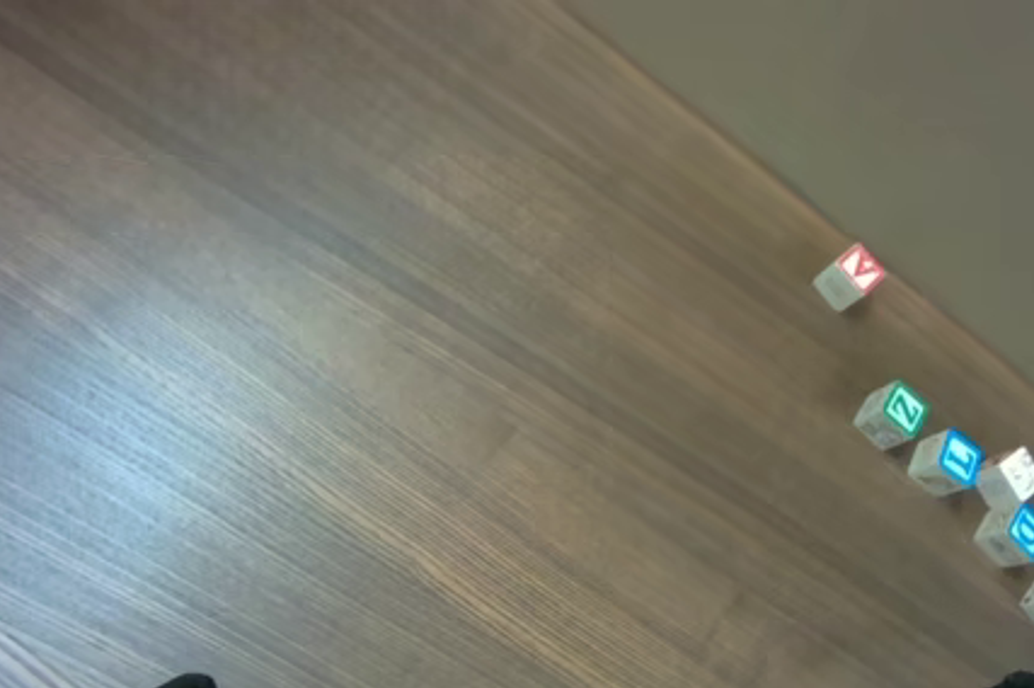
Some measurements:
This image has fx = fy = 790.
- Is the cube at <889, 420> wider than a width of 6 cm? (yes/no)
- No
- Should the bird block at <846, 282> go down or up in the frame in order to reach the cube at <889, 420>?
- Down
- Left or right: in which direction does the bird block at <846, 282> need to move to be horizontally centred, with the camera kept still?
- Left
- Horizontal centring check: should the cube at <889, 420> move left or right, with the camera held still?
- Left
